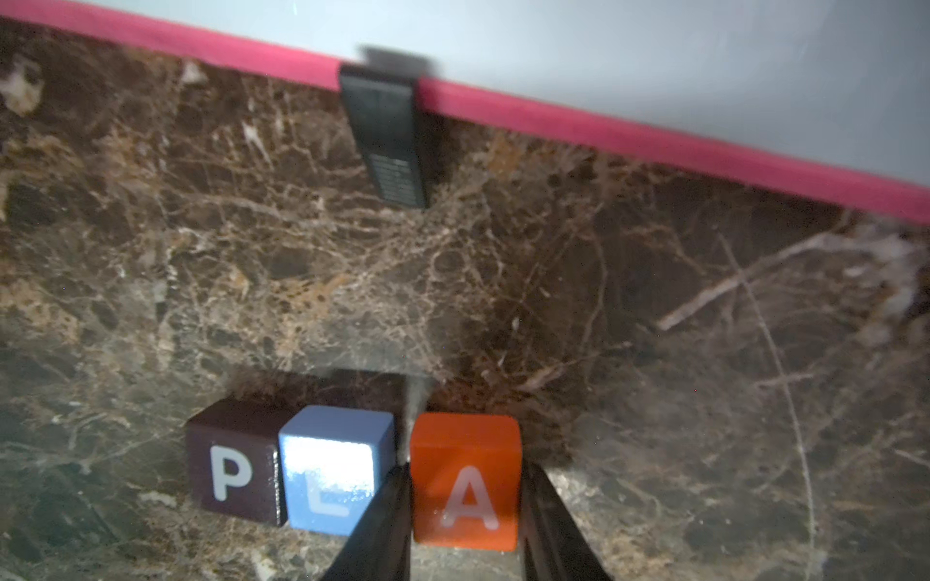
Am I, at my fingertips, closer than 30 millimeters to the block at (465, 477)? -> yes
